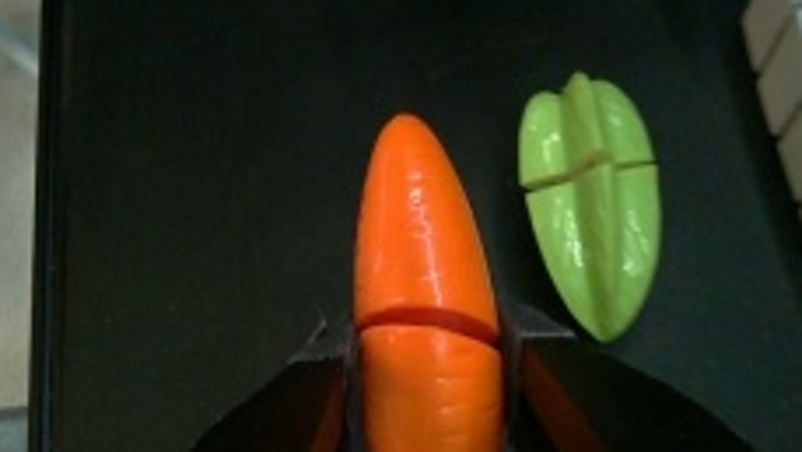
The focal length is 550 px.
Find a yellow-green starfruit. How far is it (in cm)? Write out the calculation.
Location: (590, 197)
Endpoints: (530, 223), (659, 191)
Span in the image = sqrt((659 - 530)**2 + (223 - 191)**2) = 133 px
True span ~ 5.1 cm
Distance from the camera = focal length * true span / span in the image = 550 * 5.1 / 133 = 21.1 cm
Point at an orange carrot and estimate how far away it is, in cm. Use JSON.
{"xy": [429, 310], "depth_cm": 12.2}
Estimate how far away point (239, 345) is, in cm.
25.1
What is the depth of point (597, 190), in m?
0.202
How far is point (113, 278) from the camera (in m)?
0.272
